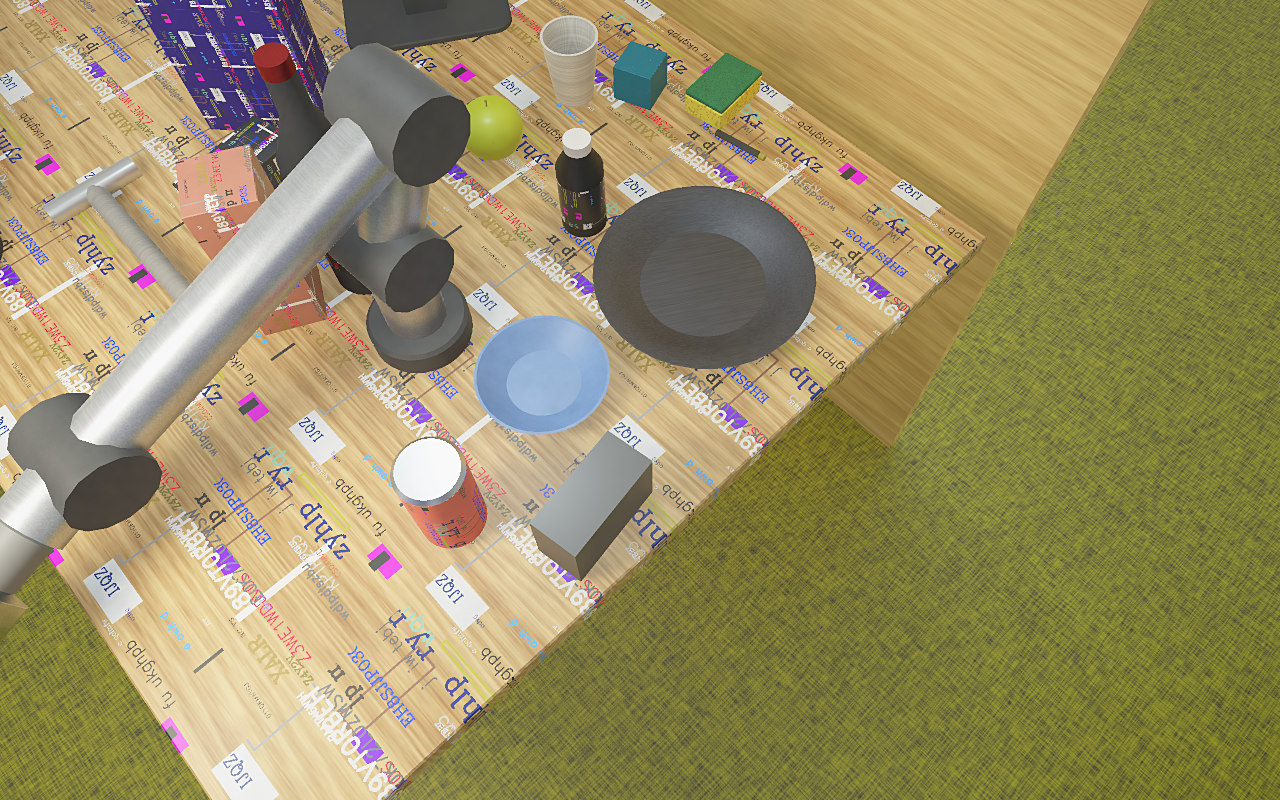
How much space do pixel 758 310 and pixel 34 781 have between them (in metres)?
1.337

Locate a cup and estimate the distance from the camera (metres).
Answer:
[571, 68], 1.064 metres

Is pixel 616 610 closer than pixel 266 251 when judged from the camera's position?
No

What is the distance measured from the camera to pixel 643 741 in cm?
140.2

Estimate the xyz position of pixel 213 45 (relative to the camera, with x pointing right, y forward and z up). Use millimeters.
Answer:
(-478, 998, 398)

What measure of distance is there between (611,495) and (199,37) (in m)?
0.699

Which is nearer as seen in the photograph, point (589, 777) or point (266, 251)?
point (266, 251)

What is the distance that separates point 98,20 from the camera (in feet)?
3.974

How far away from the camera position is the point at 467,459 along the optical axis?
35.64 inches

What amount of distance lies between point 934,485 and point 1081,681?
388 millimetres

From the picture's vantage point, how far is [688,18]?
127.8 centimetres

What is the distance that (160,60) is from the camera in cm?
117.5

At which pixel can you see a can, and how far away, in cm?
[439, 491], 75.9 cm

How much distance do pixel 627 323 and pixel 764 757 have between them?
0.800m

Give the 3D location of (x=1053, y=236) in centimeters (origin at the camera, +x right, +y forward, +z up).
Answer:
(86.1, 185.3, 34.1)

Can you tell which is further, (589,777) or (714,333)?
(589,777)

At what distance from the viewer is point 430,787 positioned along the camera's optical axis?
4.508ft

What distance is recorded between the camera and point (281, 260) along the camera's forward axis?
73.2 centimetres

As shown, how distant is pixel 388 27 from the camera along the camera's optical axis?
3.891ft
